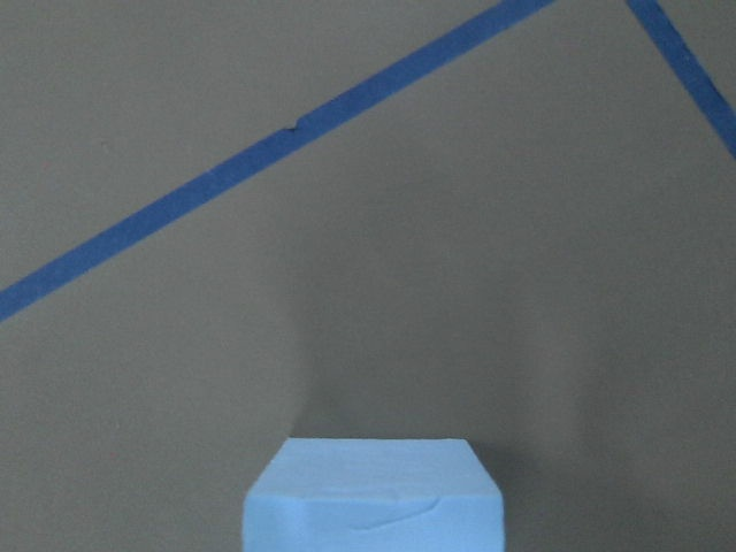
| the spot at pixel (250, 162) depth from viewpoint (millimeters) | 192 |
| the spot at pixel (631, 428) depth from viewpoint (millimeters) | 183 |
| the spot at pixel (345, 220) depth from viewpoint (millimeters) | 190 |
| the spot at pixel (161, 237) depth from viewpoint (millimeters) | 191 |
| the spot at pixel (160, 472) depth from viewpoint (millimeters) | 186 |
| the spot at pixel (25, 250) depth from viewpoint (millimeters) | 192 |
